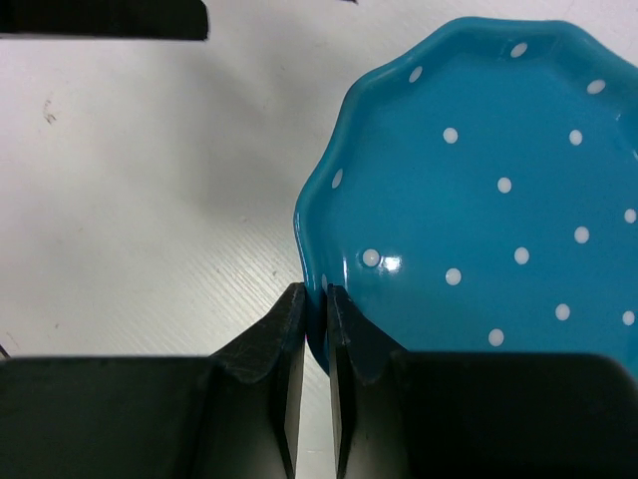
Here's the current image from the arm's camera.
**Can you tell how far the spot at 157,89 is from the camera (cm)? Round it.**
25 cm.

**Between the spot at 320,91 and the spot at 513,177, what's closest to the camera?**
The spot at 513,177.

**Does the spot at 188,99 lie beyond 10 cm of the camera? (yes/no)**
Yes.

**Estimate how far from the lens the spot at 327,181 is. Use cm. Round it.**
15 cm.

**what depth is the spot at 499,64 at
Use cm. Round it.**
16 cm.

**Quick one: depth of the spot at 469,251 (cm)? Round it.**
16 cm.

